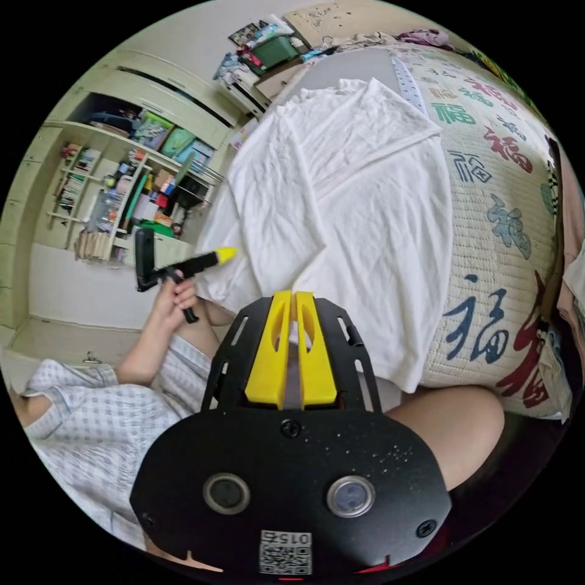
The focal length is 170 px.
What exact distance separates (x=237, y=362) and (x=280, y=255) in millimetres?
239

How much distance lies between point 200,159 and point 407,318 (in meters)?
3.001

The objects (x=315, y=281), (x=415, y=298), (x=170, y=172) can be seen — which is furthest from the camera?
(x=170, y=172)

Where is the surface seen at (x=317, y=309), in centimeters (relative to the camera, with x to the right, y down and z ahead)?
(1.4, 0.6, 10.2)

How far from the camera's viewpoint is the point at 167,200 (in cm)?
186.0

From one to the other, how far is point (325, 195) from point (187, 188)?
7.854 ft

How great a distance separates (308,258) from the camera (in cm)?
25.7

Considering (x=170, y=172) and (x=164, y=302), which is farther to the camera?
(x=170, y=172)

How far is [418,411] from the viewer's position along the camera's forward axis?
18.5 cm

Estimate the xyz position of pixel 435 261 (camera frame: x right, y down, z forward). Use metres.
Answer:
(0.186, -0.050, 0.179)

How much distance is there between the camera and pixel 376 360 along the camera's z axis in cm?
21.3

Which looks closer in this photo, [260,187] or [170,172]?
[260,187]

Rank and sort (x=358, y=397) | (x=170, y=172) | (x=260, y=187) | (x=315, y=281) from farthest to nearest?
(x=170, y=172)
(x=260, y=187)
(x=315, y=281)
(x=358, y=397)

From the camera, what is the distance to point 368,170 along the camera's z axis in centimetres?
22.0

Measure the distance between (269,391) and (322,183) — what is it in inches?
12.42

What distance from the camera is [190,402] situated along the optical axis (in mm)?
305

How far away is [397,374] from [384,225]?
0.674 feet

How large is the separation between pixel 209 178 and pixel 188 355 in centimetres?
250.3

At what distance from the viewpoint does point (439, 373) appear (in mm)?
182

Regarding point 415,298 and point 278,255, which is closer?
point 415,298

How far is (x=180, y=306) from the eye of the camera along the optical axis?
0.306 meters

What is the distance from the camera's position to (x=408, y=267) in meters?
0.194

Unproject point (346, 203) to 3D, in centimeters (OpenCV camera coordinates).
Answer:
(7.9, -14.7, 23.3)
